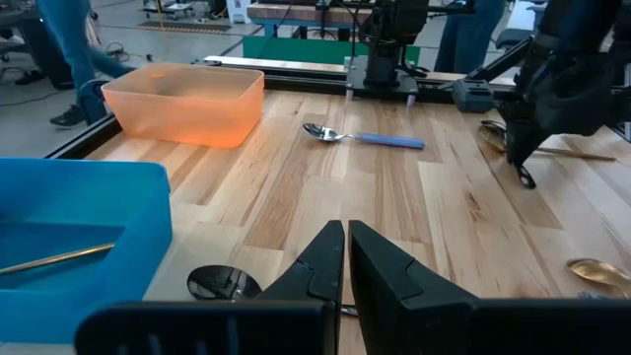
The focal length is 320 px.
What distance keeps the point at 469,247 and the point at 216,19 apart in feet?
18.15

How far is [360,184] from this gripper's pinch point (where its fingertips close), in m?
0.26

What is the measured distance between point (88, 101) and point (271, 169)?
32.8 centimetres

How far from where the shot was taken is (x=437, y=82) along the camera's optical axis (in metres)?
0.58

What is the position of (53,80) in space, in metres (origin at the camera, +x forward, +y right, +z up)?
(2.803, -2.339, 0.888)

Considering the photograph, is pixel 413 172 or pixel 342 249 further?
pixel 413 172

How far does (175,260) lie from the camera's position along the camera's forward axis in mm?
267

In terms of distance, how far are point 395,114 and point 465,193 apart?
207 millimetres

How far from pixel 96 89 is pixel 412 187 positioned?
0.47 meters

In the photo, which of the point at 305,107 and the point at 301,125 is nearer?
the point at 301,125

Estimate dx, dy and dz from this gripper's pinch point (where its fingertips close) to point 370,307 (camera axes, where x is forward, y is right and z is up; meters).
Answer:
(-0.033, 0.003, -0.011)

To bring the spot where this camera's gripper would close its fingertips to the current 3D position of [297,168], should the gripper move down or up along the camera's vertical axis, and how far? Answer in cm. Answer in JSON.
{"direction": "up", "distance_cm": 3.4}

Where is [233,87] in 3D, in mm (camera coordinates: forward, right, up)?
(483, -128, 141)

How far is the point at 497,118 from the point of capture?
0.52 m

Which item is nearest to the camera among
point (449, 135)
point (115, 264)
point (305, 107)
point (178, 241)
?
point (115, 264)

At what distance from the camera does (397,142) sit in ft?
1.41

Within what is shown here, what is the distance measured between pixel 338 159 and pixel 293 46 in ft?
3.75

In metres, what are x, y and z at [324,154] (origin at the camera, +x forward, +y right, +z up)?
(0.411, 0.009, 0.034)

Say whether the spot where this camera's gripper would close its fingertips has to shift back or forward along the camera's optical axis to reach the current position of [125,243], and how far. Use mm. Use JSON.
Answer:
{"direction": "forward", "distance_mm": 99}

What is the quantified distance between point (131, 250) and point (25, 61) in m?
4.09

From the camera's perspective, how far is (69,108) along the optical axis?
2468 millimetres

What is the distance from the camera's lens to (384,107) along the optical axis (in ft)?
1.76

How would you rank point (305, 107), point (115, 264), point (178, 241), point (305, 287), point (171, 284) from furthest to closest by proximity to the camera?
point (305, 107) > point (178, 241) > point (171, 284) > point (115, 264) > point (305, 287)

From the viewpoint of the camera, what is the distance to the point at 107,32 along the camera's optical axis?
13.766 feet

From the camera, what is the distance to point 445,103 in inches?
22.07

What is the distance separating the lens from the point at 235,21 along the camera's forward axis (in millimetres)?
4707

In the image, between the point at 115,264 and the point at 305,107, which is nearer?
the point at 115,264
